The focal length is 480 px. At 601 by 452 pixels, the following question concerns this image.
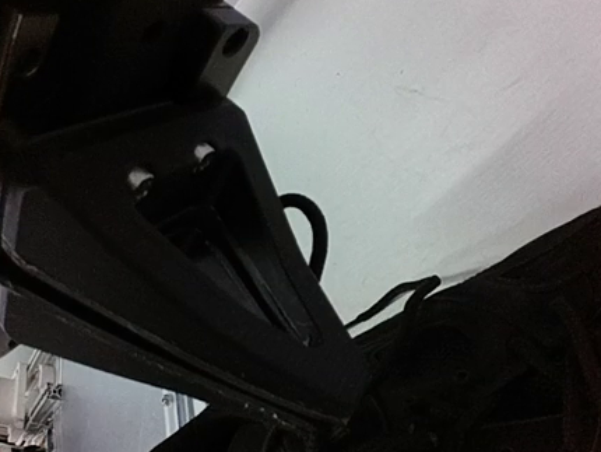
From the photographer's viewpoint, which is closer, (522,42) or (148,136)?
(148,136)

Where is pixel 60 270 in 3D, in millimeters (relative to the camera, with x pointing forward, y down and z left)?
(78, 8, 43)

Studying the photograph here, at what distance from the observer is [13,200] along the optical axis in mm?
73

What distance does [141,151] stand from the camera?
0.09 metres

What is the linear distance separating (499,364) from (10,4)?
0.13 m

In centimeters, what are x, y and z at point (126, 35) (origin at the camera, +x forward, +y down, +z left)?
(8.5, -3.7, 3.4)

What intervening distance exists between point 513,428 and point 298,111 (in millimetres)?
307

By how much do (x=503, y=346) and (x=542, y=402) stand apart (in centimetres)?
1.9

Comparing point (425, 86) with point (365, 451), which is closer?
point (365, 451)

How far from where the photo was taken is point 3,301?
0.286ft

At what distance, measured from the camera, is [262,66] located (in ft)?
1.46

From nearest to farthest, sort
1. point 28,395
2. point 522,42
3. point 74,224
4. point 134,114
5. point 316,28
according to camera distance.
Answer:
point 74,224 < point 134,114 < point 522,42 < point 316,28 < point 28,395

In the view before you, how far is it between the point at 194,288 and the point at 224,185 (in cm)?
4.0

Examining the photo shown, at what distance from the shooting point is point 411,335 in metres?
0.14

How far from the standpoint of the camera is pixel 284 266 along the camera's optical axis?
109 millimetres

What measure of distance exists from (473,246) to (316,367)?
0.14m

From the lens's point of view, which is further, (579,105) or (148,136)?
(579,105)

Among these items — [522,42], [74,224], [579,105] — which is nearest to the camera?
[74,224]

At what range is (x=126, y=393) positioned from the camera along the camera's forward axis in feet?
1.56

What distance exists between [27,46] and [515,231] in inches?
7.66

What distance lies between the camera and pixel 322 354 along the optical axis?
0.321ft

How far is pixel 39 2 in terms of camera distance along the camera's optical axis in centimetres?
6.8

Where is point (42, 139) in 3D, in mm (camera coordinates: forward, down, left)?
(73, -15, 44)
